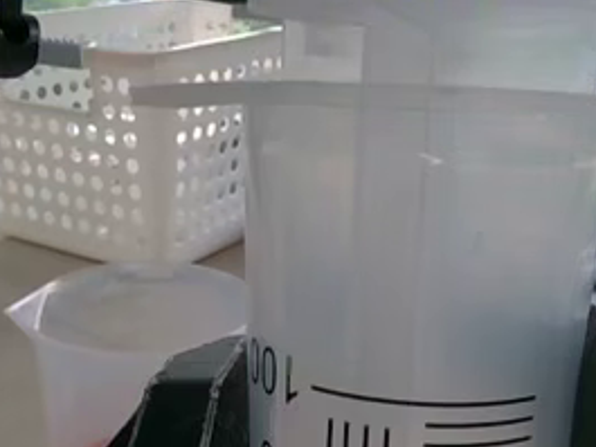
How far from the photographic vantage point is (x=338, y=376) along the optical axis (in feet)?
0.277

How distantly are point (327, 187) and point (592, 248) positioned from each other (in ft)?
0.089

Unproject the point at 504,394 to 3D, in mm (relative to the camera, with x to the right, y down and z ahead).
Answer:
(20, 16, 82)

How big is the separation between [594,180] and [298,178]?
0.092ft

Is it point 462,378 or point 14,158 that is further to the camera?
point 14,158

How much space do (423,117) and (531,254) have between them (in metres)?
0.016

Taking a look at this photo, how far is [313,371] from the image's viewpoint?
8.6 centimetres

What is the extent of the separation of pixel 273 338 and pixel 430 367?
1.7cm

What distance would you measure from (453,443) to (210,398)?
24 mm

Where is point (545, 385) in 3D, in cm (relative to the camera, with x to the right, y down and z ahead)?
(2.4, 1.6, 8.4)

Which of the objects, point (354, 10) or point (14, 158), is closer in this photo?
point (354, 10)

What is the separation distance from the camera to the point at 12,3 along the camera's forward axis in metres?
0.129

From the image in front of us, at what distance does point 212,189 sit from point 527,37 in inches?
15.95

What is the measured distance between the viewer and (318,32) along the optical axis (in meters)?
0.084

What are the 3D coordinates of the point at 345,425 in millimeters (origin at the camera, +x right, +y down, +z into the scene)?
(5, 20, 84)

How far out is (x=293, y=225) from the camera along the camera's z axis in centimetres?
8.7

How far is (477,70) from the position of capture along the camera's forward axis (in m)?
0.082

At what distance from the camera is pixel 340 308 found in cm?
8.4

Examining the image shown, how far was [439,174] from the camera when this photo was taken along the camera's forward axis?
8.0 centimetres

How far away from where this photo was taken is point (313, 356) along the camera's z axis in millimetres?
86
